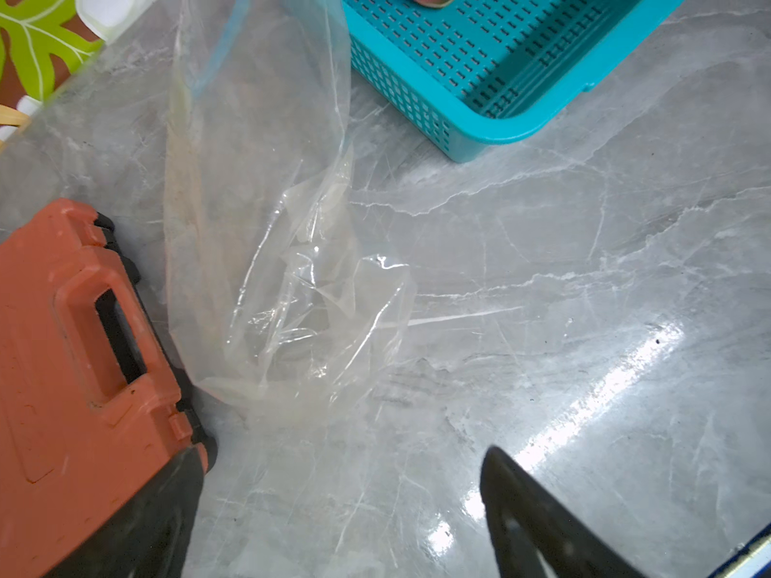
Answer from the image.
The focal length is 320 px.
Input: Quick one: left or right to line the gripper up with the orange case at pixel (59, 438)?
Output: Left
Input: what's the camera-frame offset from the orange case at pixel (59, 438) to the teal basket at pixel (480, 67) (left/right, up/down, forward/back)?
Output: 35.1 centimetres to the right, 30.1 centimetres up and 4.1 centimetres forward
